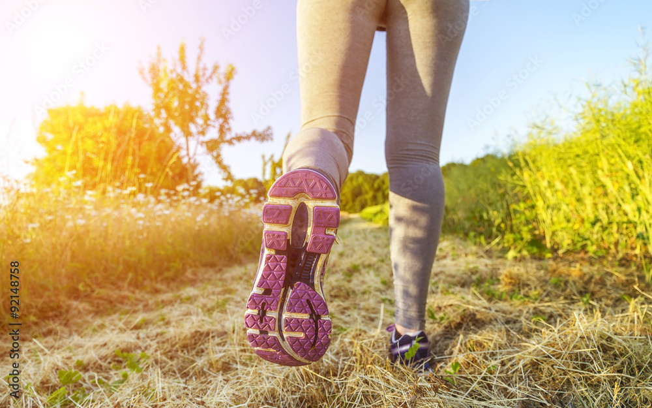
<question>Looking at this photo, what's the depth of the running shoe at [293, 270]? Tell me briefly.</question>
<answer>Depth: 53.8 cm.</answer>
<question>how far away is the spot at pixel [401, 134] from the camera in this shot
Tell me briefly.</question>
<answer>Roughly 63.7 cm from the viewpoint.</answer>
<question>Estimate the distance between the camera and the spot at pixel [411, 125]. Answer in a sentence.</question>
<answer>Its depth is about 63.2 cm.</answer>
